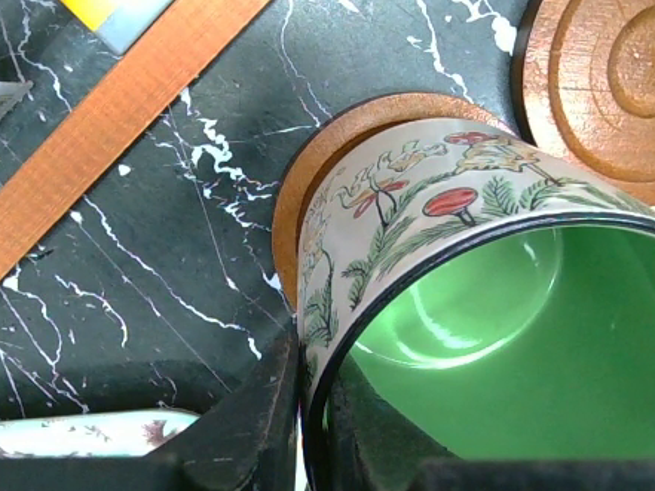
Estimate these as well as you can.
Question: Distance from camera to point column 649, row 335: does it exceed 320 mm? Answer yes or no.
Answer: no

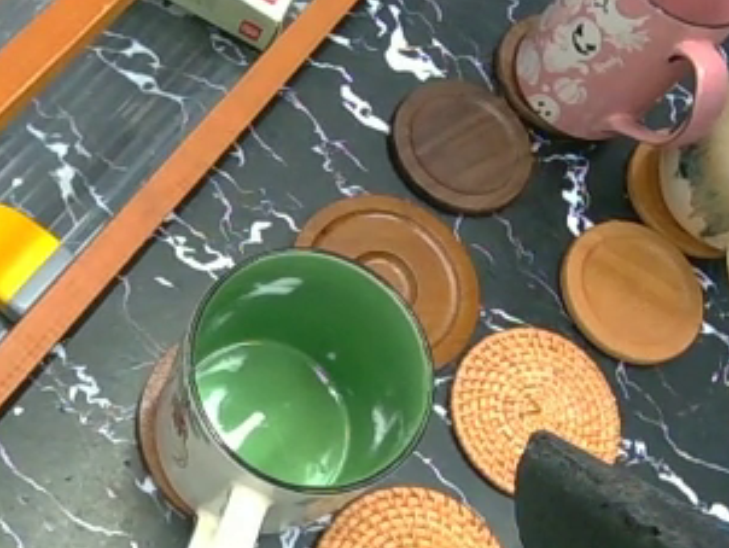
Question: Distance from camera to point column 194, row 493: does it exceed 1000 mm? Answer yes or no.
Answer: no

